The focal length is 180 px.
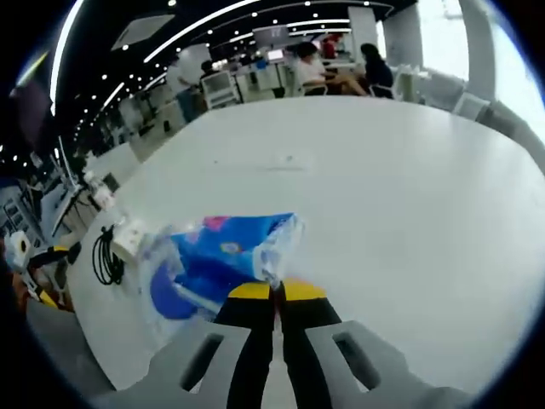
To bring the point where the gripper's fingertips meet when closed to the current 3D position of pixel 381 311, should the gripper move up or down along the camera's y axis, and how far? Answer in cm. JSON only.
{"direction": "down", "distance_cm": 6.7}

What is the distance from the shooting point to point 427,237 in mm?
189

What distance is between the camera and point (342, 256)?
209 millimetres

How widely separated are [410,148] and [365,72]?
1.98 meters

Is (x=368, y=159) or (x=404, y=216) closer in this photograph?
(x=404, y=216)

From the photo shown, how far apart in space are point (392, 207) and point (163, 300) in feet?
1.21

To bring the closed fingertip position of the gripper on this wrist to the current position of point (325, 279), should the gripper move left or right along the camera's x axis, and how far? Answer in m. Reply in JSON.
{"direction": "right", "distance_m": 0.047}

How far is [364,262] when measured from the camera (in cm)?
19.6

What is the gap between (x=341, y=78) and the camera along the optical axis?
1.70 metres

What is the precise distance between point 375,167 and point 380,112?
0.38 metres

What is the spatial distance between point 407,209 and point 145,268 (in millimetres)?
447

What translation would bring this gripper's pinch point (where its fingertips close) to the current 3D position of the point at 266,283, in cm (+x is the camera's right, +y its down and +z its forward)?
(-1.7, -0.6, -2.7)

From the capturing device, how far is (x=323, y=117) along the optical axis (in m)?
0.54

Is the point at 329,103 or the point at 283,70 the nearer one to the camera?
the point at 329,103

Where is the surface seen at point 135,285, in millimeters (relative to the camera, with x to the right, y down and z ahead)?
(-252, 151, 225)

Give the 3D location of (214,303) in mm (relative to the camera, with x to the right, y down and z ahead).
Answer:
(-47, 79, 117)

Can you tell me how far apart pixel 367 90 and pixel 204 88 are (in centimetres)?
228.5

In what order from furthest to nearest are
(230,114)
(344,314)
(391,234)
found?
(230,114), (391,234), (344,314)

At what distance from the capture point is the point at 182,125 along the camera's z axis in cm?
381.0

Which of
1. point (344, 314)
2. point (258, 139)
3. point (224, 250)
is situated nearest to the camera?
point (224, 250)

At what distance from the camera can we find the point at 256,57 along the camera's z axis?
3344 millimetres

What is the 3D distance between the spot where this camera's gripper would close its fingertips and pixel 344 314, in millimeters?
97

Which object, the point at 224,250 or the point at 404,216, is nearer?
the point at 224,250

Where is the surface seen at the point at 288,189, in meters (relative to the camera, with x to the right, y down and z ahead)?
(0.021, -0.021, 0.319)

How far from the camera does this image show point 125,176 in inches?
59.60

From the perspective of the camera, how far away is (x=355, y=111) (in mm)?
542

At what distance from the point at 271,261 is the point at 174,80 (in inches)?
146.51
